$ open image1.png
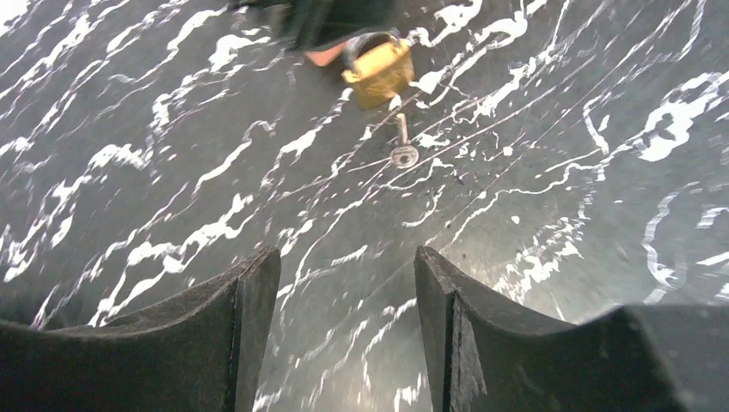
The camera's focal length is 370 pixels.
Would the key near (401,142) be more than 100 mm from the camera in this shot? Yep.
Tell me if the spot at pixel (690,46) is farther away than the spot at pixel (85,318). Nope.
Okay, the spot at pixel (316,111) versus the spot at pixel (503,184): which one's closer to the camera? spot at pixel (503,184)
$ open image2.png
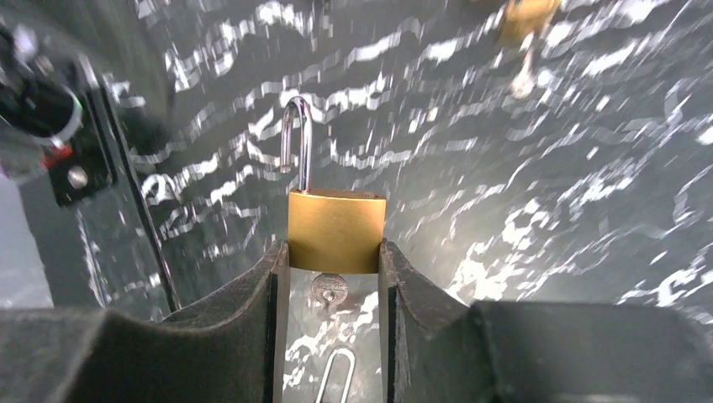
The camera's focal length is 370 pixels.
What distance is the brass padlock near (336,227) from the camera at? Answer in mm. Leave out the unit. 134
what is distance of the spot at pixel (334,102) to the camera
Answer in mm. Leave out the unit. 371
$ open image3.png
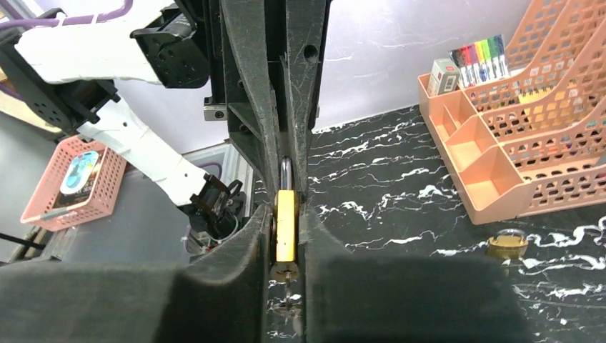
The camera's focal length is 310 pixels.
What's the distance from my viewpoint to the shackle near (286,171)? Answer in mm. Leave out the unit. 153
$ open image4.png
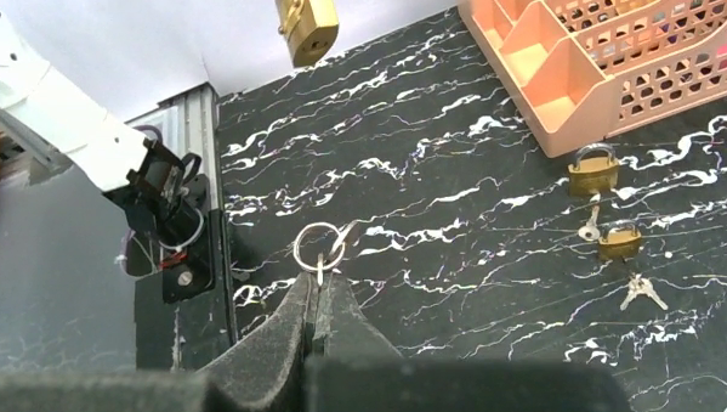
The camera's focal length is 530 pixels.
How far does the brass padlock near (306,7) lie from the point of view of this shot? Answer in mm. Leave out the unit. 165
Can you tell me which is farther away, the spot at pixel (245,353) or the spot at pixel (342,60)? spot at pixel (342,60)
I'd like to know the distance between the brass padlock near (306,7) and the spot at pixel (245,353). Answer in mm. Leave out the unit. 115
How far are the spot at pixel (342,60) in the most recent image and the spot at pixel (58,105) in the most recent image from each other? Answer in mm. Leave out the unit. 435
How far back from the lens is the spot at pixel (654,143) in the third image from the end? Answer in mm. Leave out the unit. 321
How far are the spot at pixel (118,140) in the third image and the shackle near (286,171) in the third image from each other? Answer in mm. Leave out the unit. 400
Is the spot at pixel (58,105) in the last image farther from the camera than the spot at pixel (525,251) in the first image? Yep.
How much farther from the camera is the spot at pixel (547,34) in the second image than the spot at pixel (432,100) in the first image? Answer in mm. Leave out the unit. 72
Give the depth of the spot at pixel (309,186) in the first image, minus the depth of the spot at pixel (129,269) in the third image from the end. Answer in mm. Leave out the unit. -86
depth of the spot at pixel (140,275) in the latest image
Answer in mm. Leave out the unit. 684
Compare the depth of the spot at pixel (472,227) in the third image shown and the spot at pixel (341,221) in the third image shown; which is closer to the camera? spot at pixel (472,227) in the third image shown
